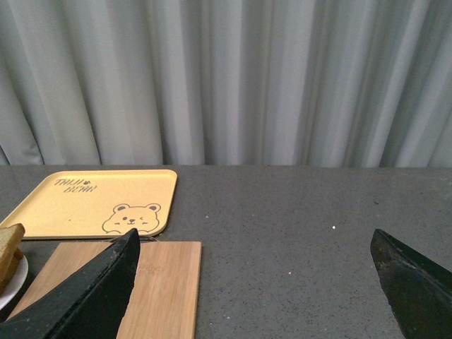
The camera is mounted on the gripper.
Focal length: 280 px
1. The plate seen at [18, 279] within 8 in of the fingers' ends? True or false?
False.
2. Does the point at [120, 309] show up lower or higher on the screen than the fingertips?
Lower.
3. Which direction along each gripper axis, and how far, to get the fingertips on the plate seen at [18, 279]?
Left by 12.1 in, down by 10.3 in, forward by 7.5 in.
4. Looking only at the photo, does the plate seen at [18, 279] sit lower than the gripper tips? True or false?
True.
